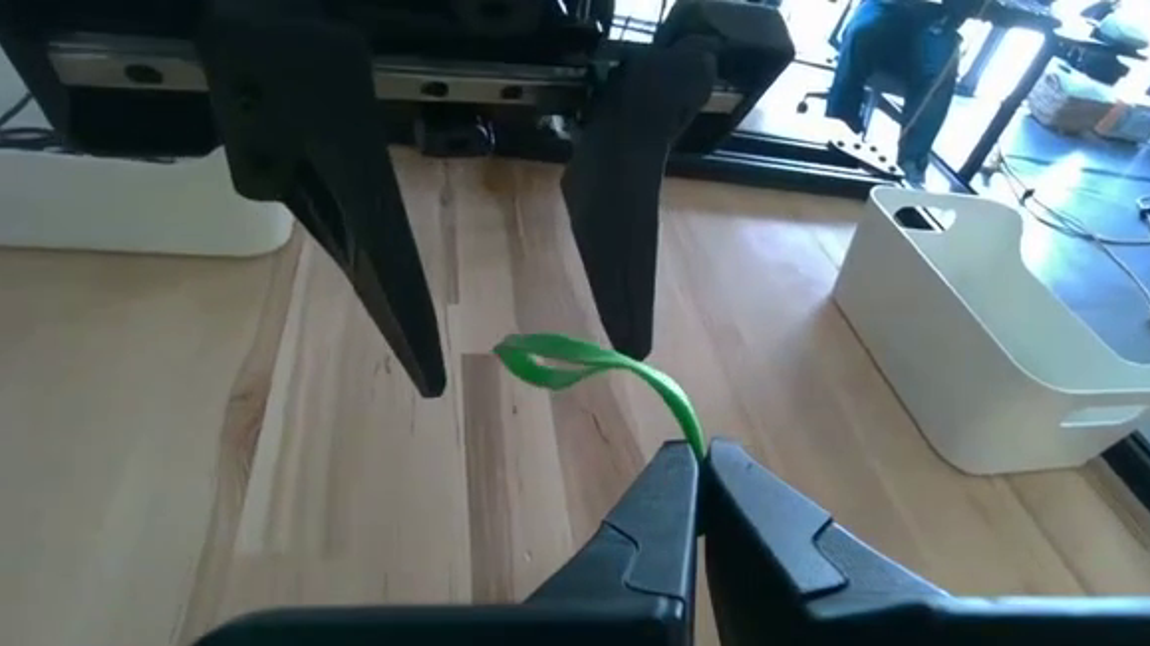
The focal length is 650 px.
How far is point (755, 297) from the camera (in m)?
0.457
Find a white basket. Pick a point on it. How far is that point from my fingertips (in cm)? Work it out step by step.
Where the fingertips would meet: at (706, 469), depth ≈ 10.9 cm
White basket: at (1021, 394), depth ≈ 33.4 cm
Ahead = object depth - fingertip depth = 33.4 - 10.9 = 22.5 cm
Right of the fingertips ≈ 18.7 cm
Down from the fingertips ≈ 0.0 cm
Distance = √(ahead² + right² + down²) = √(22.5² + 18.7² + 0.0²) = 29.3 cm
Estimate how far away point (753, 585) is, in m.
0.072
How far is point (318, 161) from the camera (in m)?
0.131
